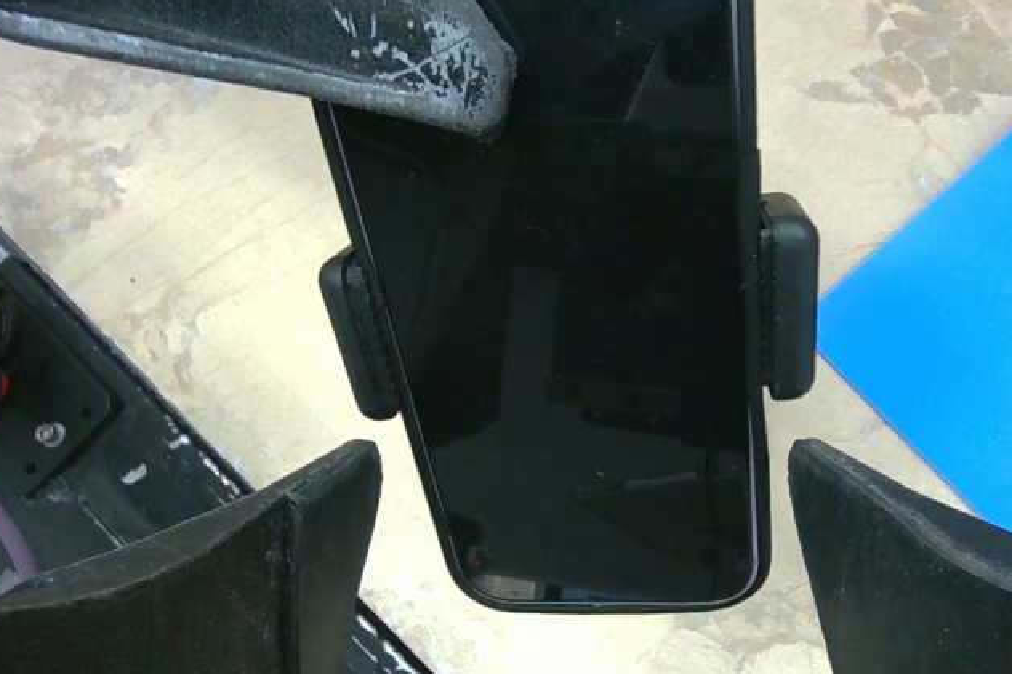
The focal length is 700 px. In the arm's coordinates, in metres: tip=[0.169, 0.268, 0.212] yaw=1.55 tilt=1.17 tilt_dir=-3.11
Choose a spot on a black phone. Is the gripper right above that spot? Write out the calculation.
Black phone: pixel (546, 266)
Going straight down, the gripper lands at: (583, 452)
Gap right in the picture ≈ -0.004 m
Gap up in the picture ≈ 0.029 m
Picture right, in the arm's axes = (cos(yaw), sin(yaw)) = (cos(1.55), sin(1.55)) = (0.021, 1.000)
Picture up, in the arm's axes = (-sin(yaw), cos(yaw)) = (-1.000, 0.021)
Move = gap right × picture right + gap up × picture up = -0.004 × (0.021, 1.000) + 0.029 × (-1.000, 0.021) = (-0.029, -0.003) m
Goal = tip + move = (0.169, 0.268) + (-0.029, -0.003) = (0.140, 0.265) m
Distance to move = √((-0.029)² + (-0.003)²) = 0.029 m
Lined up (within 0.02 m)? 0.029 ≥ 0.02, so no
